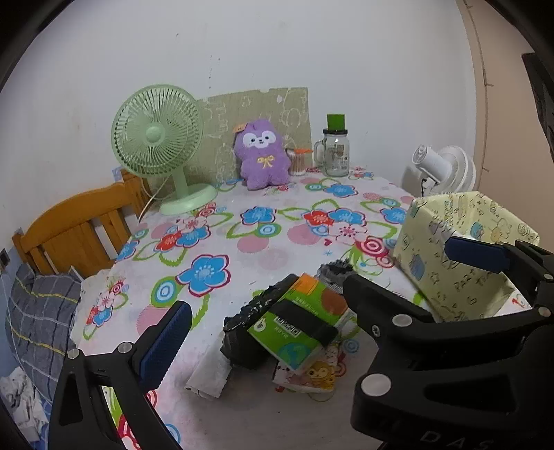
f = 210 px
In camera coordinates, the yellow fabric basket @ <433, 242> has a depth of 18.7cm.
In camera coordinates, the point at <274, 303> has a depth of 17.6cm.
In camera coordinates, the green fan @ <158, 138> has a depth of 35.0cm.
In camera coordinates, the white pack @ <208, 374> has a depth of 15.5cm.
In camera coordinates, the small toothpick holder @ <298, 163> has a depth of 60.8cm.
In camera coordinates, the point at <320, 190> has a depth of 51.3cm.
